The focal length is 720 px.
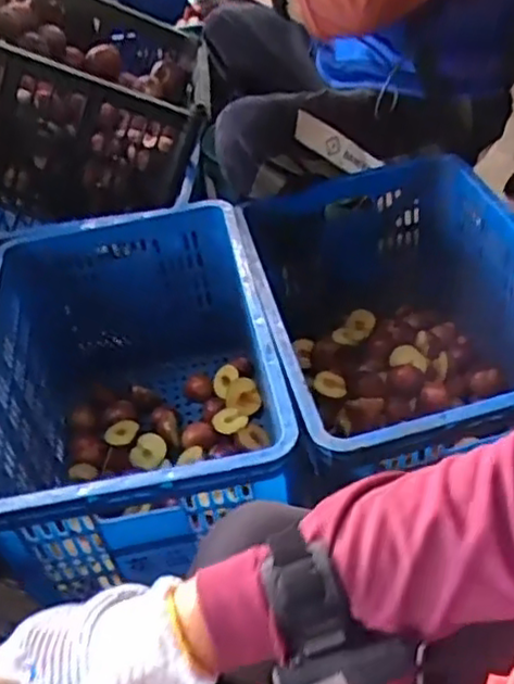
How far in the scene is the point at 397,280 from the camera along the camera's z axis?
132.8 cm

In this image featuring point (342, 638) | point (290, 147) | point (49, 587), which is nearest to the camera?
point (342, 638)

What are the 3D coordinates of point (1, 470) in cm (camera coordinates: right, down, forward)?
(-30.7, 15.6, 88.4)

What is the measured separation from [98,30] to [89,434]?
0.82 meters

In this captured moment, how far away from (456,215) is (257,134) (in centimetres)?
32.8

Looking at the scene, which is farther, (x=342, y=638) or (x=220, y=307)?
(x=220, y=307)

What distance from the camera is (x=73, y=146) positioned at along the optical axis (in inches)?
48.78

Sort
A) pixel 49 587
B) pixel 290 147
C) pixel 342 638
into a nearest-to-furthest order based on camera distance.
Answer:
pixel 342 638 < pixel 49 587 < pixel 290 147

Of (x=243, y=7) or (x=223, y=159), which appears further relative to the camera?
(x=243, y=7)

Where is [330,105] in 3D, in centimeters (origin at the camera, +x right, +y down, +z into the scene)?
(11.0, -34.8, 108.4)

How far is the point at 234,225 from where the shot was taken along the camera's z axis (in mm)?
1124

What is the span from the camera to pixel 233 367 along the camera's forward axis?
1.27m

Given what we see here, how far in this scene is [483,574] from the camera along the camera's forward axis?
35.0 centimetres

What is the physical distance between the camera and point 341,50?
4.048 feet

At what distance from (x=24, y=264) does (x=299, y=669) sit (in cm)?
97.0

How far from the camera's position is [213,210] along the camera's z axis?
3.694ft

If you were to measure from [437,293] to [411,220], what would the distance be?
142 mm

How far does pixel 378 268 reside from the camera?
1.32 metres

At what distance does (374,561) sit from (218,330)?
0.97 meters

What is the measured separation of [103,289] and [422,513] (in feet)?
3.19

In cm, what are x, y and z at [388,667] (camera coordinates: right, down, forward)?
(6.8, 16.7, 36.2)

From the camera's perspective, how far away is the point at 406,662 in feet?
1.19

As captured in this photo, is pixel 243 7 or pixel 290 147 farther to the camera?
pixel 243 7
